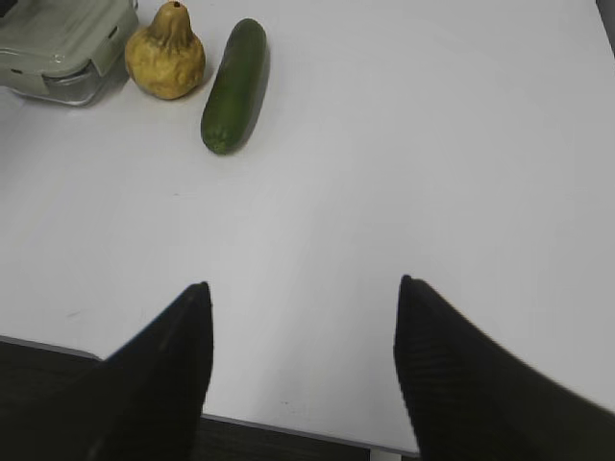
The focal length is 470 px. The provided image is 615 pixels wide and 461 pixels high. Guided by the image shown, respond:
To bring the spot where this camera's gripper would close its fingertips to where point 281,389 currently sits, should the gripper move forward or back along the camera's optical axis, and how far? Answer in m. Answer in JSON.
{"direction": "forward", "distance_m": 0.204}

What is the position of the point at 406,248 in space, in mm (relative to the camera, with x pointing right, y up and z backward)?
(81, -29, -394)

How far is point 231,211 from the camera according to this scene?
1.328 feet

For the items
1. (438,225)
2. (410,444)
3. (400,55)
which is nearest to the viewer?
(410,444)

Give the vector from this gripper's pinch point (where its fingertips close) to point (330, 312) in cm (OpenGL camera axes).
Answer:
(1.7, -5.0, -23.7)

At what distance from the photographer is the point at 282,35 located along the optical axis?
21.52 inches

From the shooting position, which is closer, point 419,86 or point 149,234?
point 149,234

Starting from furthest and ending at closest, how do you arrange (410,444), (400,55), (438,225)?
(400,55), (438,225), (410,444)

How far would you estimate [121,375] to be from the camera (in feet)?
0.25

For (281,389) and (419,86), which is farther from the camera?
(419,86)

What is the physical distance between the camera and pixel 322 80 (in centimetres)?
50.8

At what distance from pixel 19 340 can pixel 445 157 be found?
0.38m

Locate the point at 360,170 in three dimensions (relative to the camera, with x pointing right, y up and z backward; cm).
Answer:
(4.8, 4.0, -44.0)

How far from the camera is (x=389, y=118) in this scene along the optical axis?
480mm

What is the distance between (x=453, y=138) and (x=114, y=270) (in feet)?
1.09

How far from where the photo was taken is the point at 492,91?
0.51 meters

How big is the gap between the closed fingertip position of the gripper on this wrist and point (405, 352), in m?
0.03

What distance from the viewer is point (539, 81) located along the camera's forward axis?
20.73 inches

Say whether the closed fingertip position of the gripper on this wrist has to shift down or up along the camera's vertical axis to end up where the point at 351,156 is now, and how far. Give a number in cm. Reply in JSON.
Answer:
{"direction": "up", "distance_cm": 8.0}

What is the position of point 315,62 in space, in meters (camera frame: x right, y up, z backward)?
(0.007, 0.166, -0.522)

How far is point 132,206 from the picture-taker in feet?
1.31

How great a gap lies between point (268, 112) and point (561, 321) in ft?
1.04

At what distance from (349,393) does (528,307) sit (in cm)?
15.7

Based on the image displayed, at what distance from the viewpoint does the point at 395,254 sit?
1.279 ft

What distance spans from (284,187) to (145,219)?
12.1 centimetres
